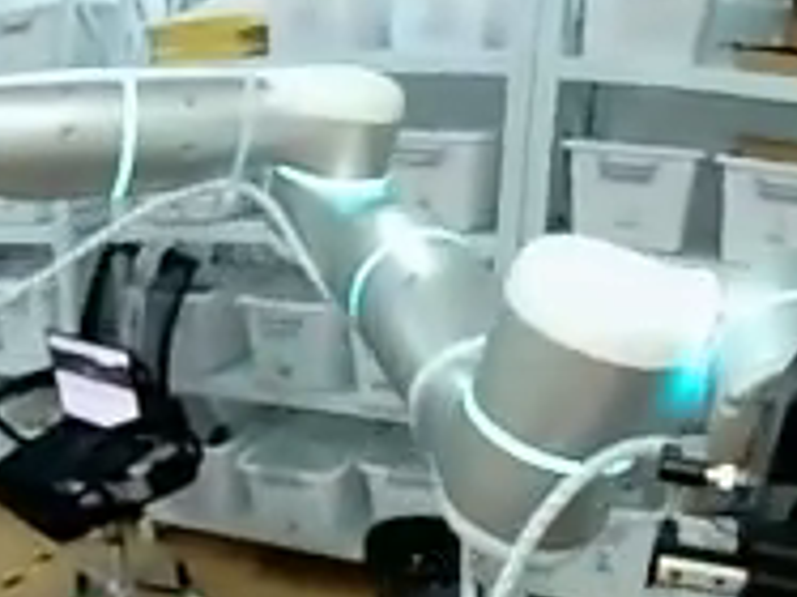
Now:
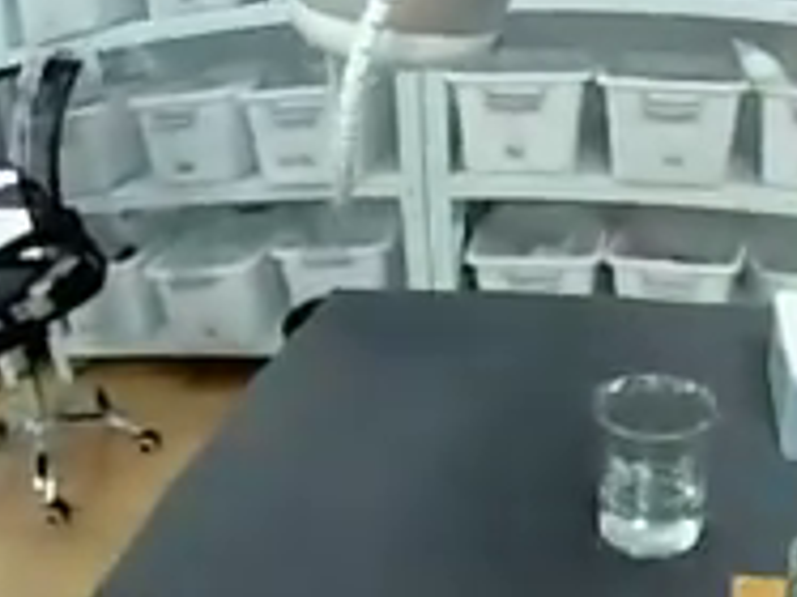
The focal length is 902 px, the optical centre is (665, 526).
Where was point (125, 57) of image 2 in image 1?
[238, 248]
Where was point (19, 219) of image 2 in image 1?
[125, 400]
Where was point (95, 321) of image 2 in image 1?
[184, 499]
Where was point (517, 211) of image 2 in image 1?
hidden
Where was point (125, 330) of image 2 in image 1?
[211, 509]
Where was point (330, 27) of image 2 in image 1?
[478, 537]
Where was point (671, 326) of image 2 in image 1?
out of view
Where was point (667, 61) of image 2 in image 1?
hidden
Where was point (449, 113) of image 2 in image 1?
hidden
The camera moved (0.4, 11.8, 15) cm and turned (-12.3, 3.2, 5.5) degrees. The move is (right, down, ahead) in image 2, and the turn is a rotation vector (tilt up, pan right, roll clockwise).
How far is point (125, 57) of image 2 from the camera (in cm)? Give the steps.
Match in image 1: (238, 248)
Lens distortion: too large to triangulate
Depth by eye ≈ 193.1 cm
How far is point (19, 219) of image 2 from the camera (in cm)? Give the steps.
Match in image 1: (125, 400)
Lens distortion: too large to triangulate
Depth by eye ≈ 143.8 cm
